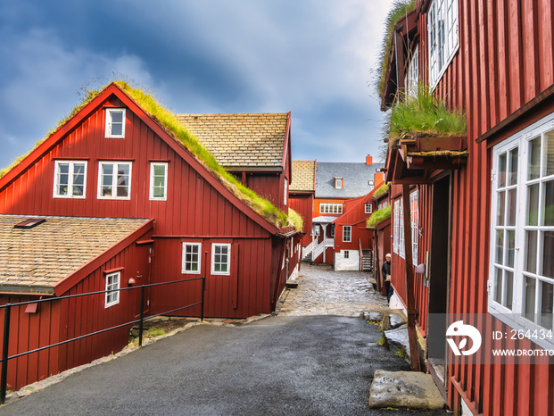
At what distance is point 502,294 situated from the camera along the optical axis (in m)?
2.77

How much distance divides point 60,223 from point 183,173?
386 cm

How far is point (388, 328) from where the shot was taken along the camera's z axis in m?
7.54

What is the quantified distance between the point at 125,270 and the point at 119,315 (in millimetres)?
1178

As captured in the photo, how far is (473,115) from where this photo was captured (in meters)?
3.67

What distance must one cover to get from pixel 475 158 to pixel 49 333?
27.5 feet

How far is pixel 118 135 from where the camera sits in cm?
1197

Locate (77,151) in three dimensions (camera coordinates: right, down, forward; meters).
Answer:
(-6.37, -1.81, 12.09)

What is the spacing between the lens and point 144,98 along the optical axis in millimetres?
12345

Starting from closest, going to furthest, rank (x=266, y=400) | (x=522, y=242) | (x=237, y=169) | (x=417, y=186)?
(x=522, y=242)
(x=266, y=400)
(x=417, y=186)
(x=237, y=169)

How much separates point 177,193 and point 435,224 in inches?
330

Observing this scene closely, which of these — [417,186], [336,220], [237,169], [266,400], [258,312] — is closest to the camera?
[266,400]

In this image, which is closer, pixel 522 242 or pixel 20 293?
pixel 522 242

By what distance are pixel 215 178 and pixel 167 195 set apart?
5.55 feet

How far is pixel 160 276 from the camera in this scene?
11723 mm

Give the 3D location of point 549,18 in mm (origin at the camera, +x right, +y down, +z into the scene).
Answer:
(1645, -1142, 2203)

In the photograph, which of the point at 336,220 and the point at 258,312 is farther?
the point at 336,220

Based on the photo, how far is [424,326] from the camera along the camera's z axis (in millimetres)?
5859

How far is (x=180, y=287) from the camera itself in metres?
11.6

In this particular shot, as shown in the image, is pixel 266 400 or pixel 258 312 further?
pixel 258 312

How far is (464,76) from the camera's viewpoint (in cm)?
400

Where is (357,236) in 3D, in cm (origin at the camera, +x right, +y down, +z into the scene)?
(644, 225, 2969)

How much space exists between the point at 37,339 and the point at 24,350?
0.33m
